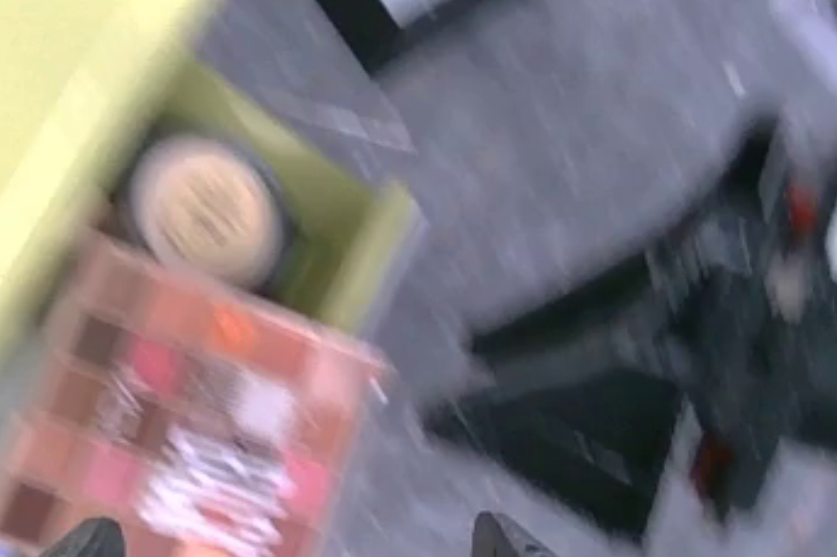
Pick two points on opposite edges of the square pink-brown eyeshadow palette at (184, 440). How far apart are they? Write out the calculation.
Actual size ≈ 9.9 cm
Opposite edges: (39, 388), (335, 494)
Apparent size = √((335 - 39)² + (494 - 388)²) = 314 px
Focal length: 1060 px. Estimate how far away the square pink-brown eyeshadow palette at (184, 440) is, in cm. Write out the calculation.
Distance from the camera = focal length × actual size / apparent size = 1060 × 9.9 / 314 = 33.4 cm
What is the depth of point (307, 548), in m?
0.335
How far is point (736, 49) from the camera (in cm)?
54.8
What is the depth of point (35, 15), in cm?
21.8
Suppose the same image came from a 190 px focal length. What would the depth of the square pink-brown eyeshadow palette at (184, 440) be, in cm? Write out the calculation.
Distance from the camera = focal length × actual size / apparent size = 190 × 9.9 / 314 = 6.0 cm
